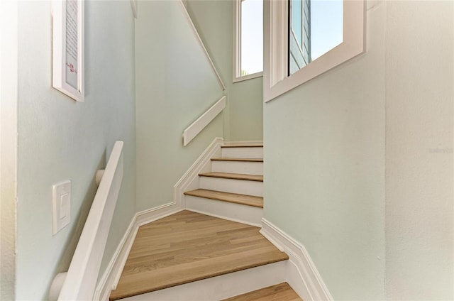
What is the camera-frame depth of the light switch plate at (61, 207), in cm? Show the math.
Edge pixels: (61, 181), (60, 230)
Physical size parallel to the image plane: about 12.3 cm
Size in the image = sqrt((61 - 60)^2 + (230 - 181)^2) = 49 px
Focal length: about 200 px
Distance from the camera = focal length * physical size / size in the image = 200 * 12.3 / 49 = 50.2 cm
